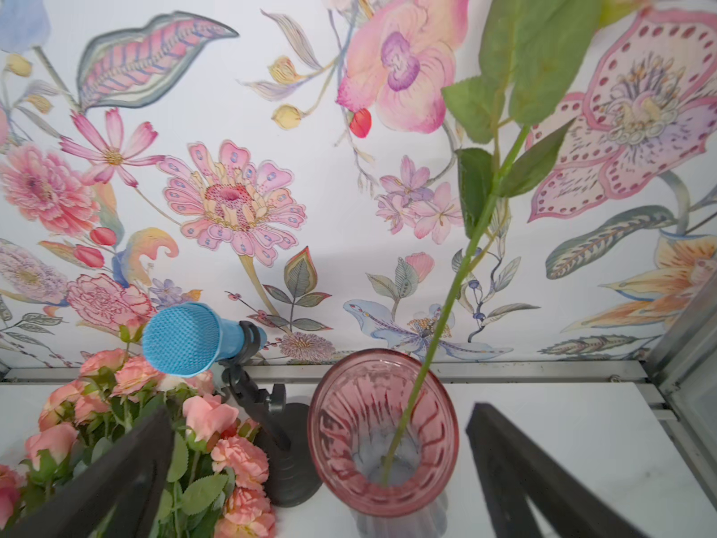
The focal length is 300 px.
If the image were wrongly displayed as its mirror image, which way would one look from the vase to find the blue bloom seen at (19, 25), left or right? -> right
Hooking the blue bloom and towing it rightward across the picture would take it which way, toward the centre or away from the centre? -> toward the centre
